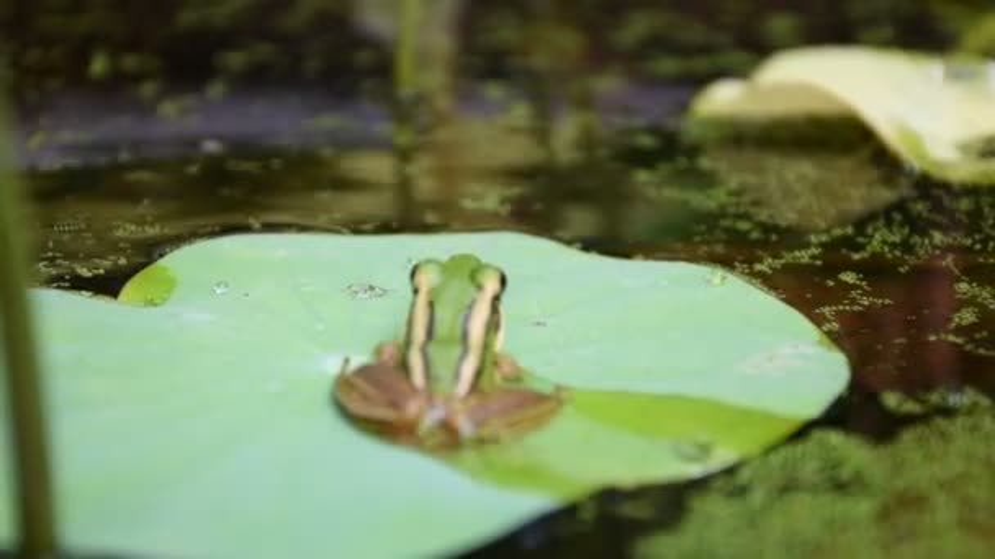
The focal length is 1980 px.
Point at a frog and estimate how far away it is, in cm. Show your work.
Pixel: (447, 365)
Opposite edges: (400, 440), (504, 273)
Size in pixels = √((504 − 400)² + (440 − 273)²) = 197 px
Actual size ≈ 3.6 cm
Depth = focal length × actual size ÷ size in pixels = 1980 × 3.6 ÷ 197 = 36.2 cm
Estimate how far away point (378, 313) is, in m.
0.413
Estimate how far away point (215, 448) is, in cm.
35.2
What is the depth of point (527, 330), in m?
0.406
